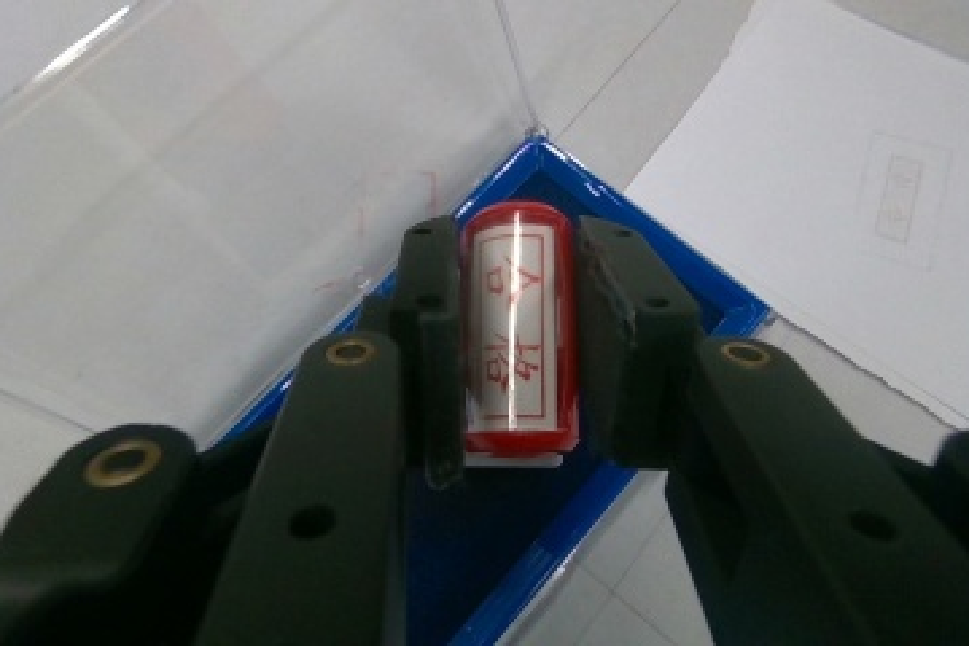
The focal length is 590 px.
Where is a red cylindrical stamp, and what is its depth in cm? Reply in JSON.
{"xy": [518, 267], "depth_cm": 10.7}
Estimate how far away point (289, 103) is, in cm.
19.8
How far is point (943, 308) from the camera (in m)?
0.167
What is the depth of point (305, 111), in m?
0.197
